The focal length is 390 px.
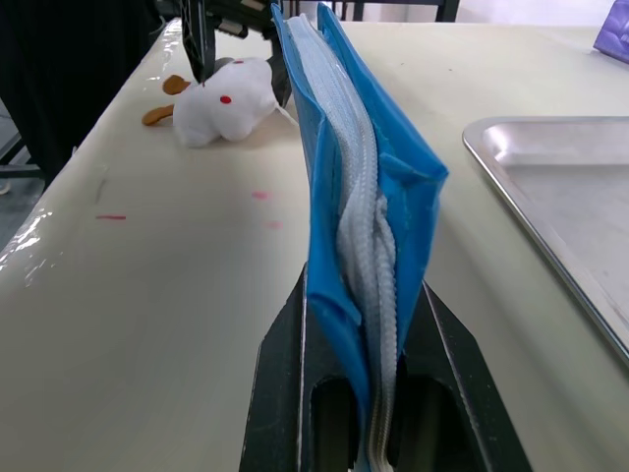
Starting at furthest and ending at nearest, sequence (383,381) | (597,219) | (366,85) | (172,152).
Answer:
(172,152) > (597,219) > (366,85) > (383,381)

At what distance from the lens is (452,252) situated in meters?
0.190

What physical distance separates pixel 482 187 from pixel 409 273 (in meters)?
0.198

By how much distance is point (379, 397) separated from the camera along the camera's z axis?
0.206 feet

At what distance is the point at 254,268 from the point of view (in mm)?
179

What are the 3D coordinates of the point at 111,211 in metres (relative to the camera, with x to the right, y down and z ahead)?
(-0.116, -0.011, 0.216)

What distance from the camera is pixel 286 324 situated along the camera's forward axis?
6.7 centimetres

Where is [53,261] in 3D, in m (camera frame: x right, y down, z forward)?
(-0.127, 0.014, 0.184)

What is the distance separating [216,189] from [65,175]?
0.331 ft

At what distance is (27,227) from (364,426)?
0.216 m

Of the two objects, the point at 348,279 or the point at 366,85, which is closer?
the point at 348,279

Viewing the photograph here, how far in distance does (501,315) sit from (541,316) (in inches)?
0.70

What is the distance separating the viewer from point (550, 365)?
143 mm

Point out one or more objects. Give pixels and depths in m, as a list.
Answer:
- white zipper (364, 246): 0.067 m

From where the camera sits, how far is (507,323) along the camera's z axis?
0.516ft

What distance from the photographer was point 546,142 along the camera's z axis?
0.891 feet

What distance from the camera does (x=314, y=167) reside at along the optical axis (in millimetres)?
85

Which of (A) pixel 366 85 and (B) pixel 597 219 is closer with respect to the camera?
(A) pixel 366 85
